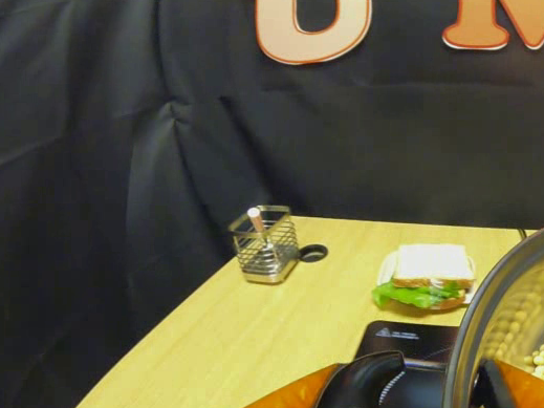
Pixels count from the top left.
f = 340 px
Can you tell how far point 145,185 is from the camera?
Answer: The camera is 678 millimetres from point 145,185.
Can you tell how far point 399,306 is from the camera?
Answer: The camera is 374 millimetres from point 399,306.
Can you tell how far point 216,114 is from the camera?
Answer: The camera is 748 millimetres from point 216,114.
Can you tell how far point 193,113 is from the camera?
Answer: The camera is 737 millimetres from point 193,113.
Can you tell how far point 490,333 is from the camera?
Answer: The camera is 112 millimetres from point 490,333.
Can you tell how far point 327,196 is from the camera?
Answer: The camera is 726 millimetres from point 327,196.
